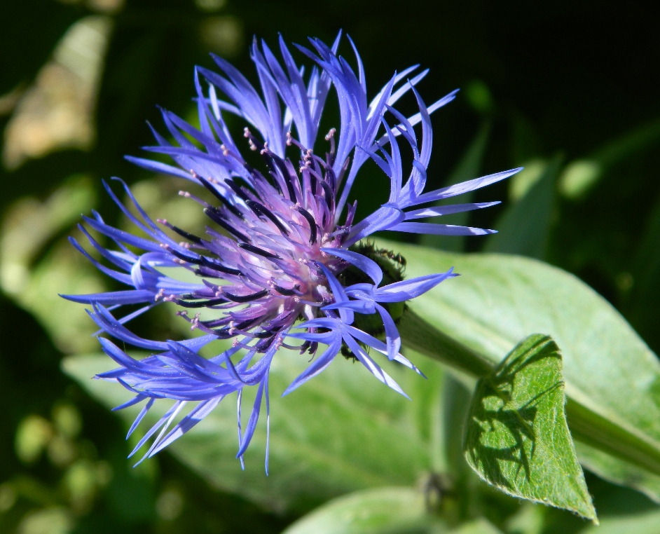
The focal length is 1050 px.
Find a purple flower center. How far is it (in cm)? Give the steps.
Pixel: (266, 245)
Edge pixels: (220, 336), (331, 132)
Apparent span = √((331 - 220)² + (336 - 132)²) = 232 px
True span ≈ 2.6 cm
Depth = focal length · true span / apparent span = 1050 · 2.6 / 232 = 11.8 cm
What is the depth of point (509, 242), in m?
0.156
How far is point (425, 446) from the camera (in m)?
0.168
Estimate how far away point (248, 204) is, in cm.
12.0
